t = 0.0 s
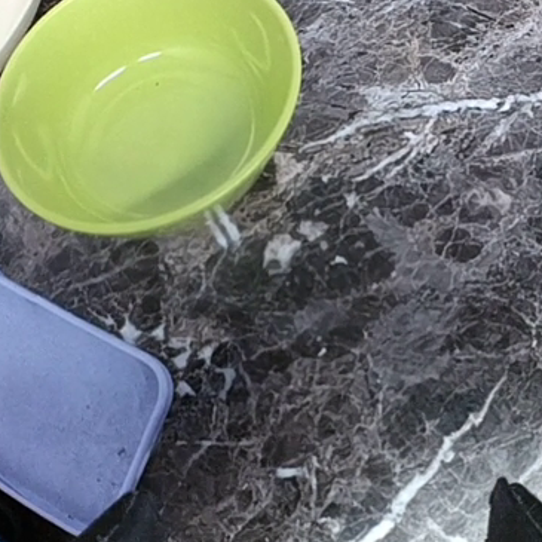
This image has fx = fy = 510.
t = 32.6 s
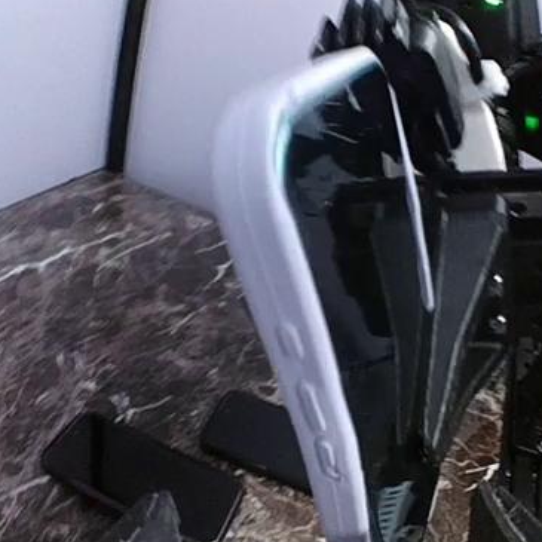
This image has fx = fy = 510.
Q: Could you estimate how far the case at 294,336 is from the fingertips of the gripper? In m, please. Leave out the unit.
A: 0.044
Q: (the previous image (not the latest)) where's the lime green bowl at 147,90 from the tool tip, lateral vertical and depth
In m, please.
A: left: 0.073 / up: 0.066 / forward: 0.148
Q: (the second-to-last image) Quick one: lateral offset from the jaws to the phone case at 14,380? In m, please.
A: left: 0.121
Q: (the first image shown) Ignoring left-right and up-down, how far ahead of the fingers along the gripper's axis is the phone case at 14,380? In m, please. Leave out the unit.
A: 0.074
